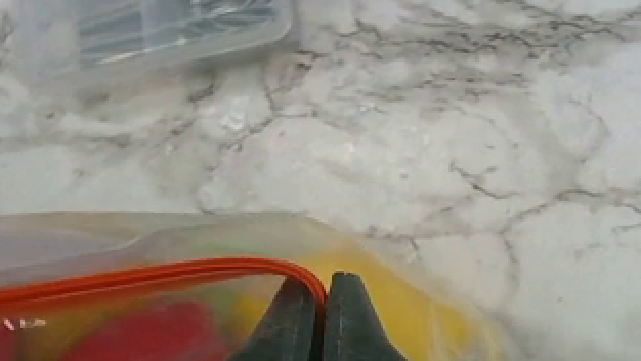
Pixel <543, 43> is 0.0 cm above the tabletop.
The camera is 36.4 cm above the tabletop.
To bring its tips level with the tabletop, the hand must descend 21.9 cm.
